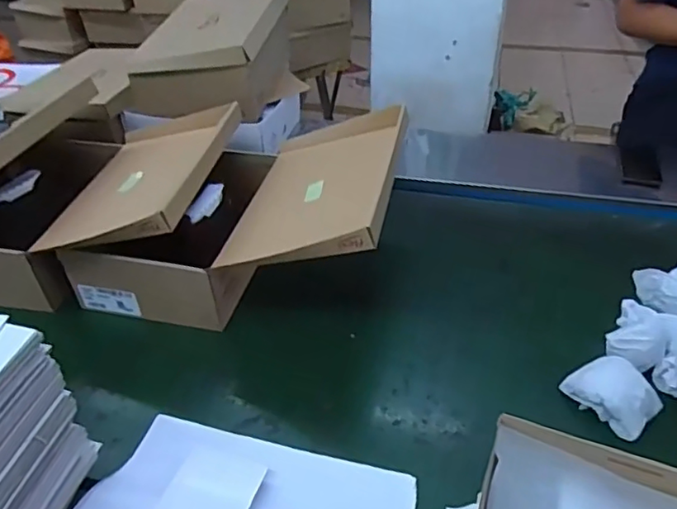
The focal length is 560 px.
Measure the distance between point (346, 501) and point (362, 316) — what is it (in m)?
0.297

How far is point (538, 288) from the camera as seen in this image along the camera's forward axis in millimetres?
918

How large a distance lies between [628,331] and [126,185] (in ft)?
2.628

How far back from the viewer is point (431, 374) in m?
0.802

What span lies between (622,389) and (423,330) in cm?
28.1

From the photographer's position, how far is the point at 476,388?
0.779 meters

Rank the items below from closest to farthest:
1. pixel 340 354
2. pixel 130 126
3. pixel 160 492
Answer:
1. pixel 160 492
2. pixel 340 354
3. pixel 130 126

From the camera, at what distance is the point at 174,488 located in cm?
64.3

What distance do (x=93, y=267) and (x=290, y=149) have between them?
15.63 inches

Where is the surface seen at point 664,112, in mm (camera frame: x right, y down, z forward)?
(796, -346, 1365)

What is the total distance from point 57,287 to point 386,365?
1.772 feet

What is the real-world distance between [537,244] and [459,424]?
1.417 feet

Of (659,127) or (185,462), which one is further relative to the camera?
(659,127)

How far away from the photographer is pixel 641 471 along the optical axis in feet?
1.778

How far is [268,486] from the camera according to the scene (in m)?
0.654

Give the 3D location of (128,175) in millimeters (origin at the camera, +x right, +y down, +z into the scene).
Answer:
(-355, -133, 945)

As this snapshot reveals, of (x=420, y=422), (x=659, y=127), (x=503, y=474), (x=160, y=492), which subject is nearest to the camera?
(x=503, y=474)

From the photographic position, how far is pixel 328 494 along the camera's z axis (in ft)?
2.161

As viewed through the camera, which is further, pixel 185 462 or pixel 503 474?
pixel 185 462

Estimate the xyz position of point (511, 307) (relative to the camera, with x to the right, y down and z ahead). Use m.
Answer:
(0.274, 0.084, 0.884)

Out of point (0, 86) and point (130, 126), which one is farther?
point (0, 86)

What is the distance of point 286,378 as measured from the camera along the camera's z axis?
0.826 metres

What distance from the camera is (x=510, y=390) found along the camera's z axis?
77.6 centimetres
